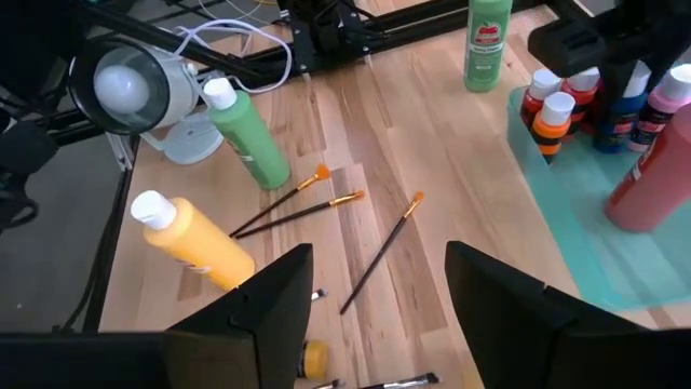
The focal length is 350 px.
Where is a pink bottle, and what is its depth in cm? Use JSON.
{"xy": [653, 189], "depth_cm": 30.4}
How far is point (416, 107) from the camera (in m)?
0.51
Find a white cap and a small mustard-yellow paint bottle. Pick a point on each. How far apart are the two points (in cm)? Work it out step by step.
White cap: pixel (152, 210), depth ~ 29.1 cm
Small mustard-yellow paint bottle: pixel (180, 231), depth ~ 30.7 cm
Difference in the image plane ~ 2.5 cm
Depth difference = 30.7 - 29.1 = 1.6 cm
Total distance = sqrt(difference in the image plane**2 + depth difference**2) = sqrt(2.5**2 + 1.6**2) = 3.0 cm
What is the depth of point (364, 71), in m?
0.58
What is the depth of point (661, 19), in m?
0.27
